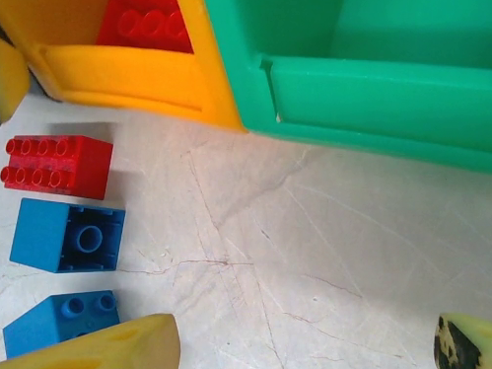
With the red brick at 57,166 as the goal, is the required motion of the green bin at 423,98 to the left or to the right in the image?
left
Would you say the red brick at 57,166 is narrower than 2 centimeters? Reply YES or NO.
NO
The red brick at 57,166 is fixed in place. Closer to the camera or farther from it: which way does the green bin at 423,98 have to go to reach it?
farther
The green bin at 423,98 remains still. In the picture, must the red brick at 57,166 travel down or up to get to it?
up
